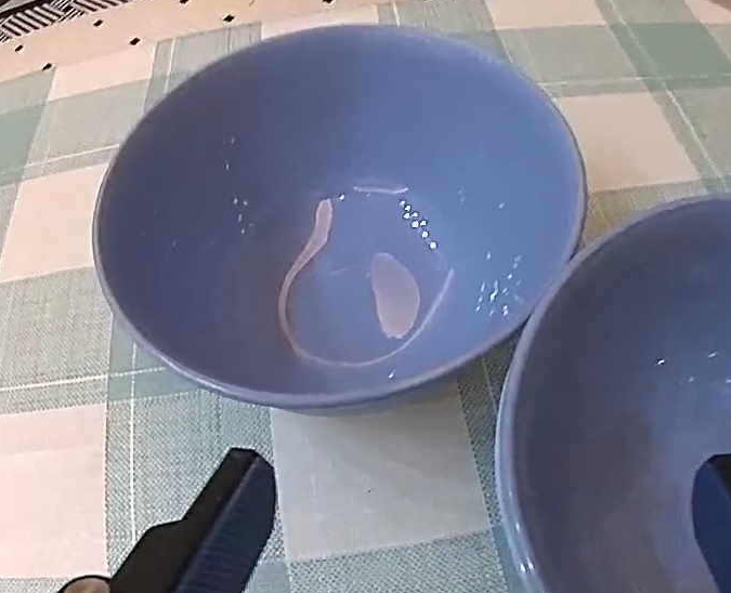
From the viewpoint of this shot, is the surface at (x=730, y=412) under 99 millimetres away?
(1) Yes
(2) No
2

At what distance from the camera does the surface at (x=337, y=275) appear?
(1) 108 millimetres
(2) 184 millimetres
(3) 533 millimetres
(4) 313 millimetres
4

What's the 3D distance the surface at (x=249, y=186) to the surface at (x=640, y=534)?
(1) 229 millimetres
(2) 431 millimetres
1

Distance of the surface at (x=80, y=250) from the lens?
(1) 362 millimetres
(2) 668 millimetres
1

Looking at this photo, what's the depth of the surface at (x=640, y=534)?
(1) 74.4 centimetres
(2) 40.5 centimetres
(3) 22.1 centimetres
3

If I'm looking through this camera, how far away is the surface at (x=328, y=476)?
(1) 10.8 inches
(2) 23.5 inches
1

